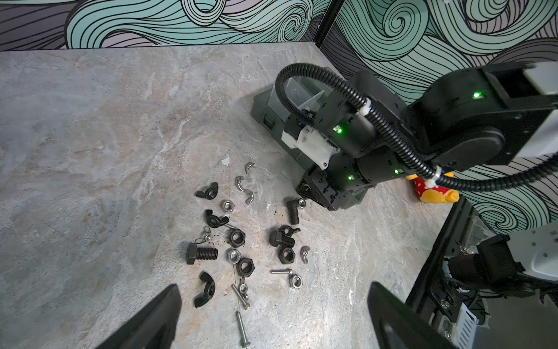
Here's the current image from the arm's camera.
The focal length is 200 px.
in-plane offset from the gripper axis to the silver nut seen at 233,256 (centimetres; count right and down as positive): [-6.4, 14.7]
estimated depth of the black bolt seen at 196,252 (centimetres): 26.9
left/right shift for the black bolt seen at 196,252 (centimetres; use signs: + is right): -10.8
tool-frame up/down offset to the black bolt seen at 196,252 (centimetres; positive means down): 12.0
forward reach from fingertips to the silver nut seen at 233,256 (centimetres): 15.4
